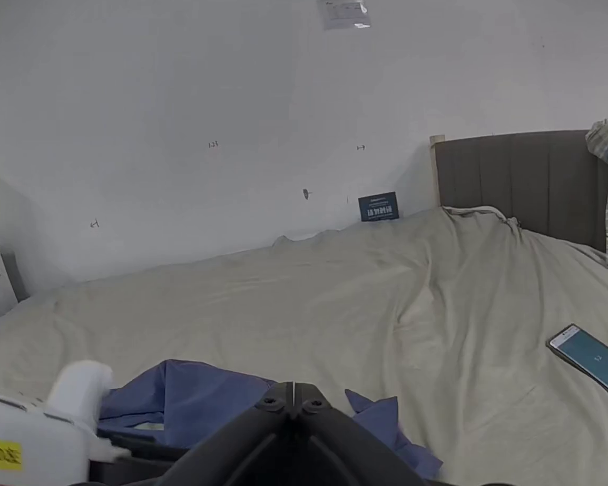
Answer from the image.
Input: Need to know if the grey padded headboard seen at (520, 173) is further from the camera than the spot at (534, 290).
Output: Yes
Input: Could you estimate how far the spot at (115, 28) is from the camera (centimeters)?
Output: 96.5 centimeters
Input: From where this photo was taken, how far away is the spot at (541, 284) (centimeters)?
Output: 45.8 centimeters
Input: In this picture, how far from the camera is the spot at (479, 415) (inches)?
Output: 10.6 inches
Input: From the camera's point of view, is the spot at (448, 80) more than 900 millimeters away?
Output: Yes
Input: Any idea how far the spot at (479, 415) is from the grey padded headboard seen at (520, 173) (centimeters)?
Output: 70.8 centimeters
